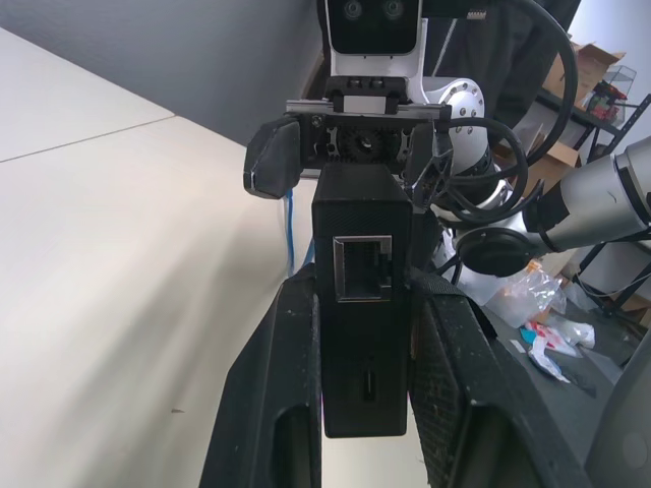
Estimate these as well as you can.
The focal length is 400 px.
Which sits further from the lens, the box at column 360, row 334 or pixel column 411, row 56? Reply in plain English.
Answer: Pixel column 411, row 56 lies farther out.
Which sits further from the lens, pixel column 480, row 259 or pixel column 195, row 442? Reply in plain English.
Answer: Pixel column 480, row 259 lies farther out.
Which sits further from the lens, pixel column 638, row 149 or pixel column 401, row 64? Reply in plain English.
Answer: Pixel column 638, row 149 lies farther out.
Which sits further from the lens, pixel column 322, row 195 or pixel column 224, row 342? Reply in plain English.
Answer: Pixel column 224, row 342 lies farther out.
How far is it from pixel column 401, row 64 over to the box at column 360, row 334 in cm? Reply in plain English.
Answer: Roughly 15.1 centimeters.
